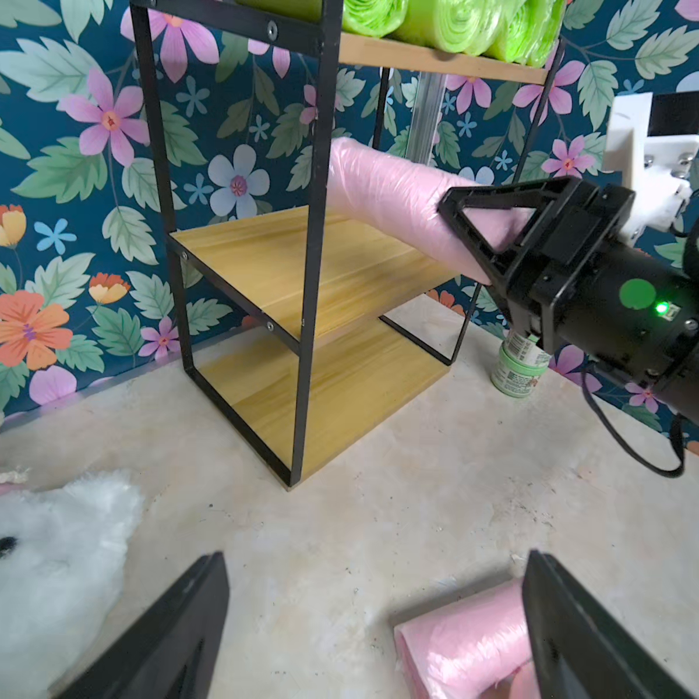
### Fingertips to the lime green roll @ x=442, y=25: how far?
~27.0 cm.

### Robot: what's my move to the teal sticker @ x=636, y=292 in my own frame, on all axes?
11.0 cm to the right; 3.3 cm up; 10.0 cm forward.

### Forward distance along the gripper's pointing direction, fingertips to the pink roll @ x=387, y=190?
~19.5 cm.

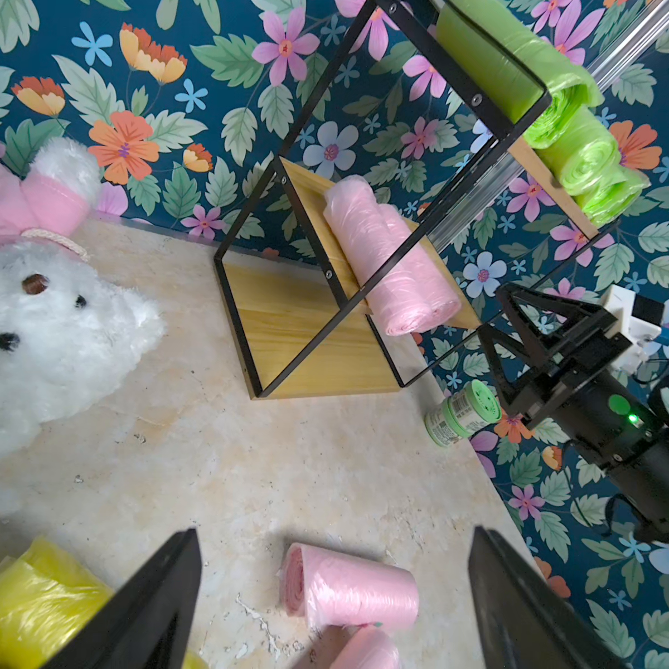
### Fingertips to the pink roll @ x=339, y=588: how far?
~27.6 cm.

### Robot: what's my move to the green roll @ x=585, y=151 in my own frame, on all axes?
19.1 cm to the right; 7.7 cm up; 26.0 cm forward.

